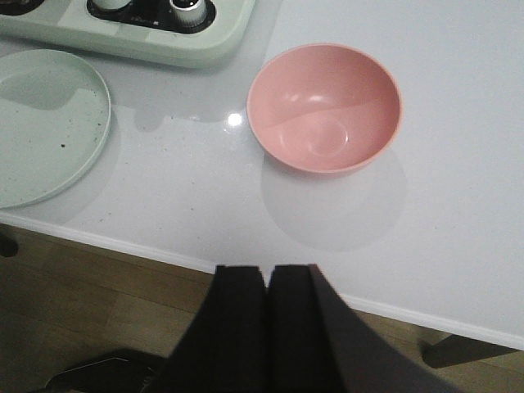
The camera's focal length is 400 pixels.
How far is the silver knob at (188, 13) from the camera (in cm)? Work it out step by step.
Physical span ≈ 3.2 cm
Opposite edges: (173, 13), (206, 13)
Span in the image = 206 - 173 = 33 px
Depth = focal length × physical span / span in the image = 400 × 3.2 / 33 = 38.8 cm
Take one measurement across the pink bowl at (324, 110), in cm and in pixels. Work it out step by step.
Physical span ≈ 13.6 cm
Opposite edges: (247, 108), (400, 108)
Span in the image = 400 - 247 = 153 px
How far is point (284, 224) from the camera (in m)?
0.37
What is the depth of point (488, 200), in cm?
37.4
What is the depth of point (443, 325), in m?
0.34
